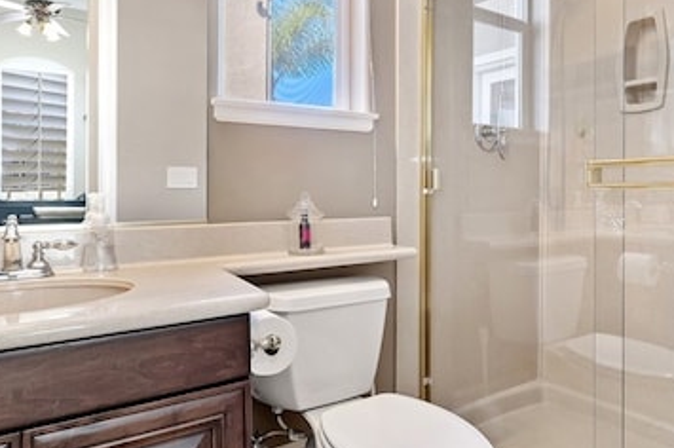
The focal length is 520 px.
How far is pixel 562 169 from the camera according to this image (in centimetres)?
204

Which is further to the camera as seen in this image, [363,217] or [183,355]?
[363,217]

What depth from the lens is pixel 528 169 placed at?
2.10 metres

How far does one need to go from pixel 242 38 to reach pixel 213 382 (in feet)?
3.75

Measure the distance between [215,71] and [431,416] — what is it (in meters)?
1.17

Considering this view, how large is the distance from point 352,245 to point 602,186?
3.27 feet

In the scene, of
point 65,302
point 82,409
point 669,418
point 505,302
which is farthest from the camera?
point 505,302

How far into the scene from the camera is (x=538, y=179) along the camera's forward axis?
6.88ft

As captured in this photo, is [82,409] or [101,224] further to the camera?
[101,224]

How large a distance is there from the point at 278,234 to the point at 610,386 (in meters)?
1.39

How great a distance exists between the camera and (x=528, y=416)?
207cm

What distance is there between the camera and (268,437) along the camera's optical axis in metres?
1.68

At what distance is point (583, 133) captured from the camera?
6.61ft

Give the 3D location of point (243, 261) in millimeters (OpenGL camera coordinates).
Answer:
(-270, -109, -1529)

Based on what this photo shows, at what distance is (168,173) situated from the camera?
1.49 m

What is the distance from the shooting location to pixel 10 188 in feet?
4.33

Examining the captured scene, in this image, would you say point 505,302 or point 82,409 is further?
point 505,302

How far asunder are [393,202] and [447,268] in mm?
365

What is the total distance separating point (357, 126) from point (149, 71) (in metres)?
0.70

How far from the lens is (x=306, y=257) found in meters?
1.59

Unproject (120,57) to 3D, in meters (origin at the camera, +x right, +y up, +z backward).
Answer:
(-0.59, 0.45, -1.44)

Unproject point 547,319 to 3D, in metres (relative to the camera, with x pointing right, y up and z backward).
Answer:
(0.89, -0.41, -2.16)

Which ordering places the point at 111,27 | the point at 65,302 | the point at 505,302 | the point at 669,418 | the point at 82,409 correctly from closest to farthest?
the point at 82,409 < the point at 65,302 < the point at 111,27 < the point at 669,418 < the point at 505,302
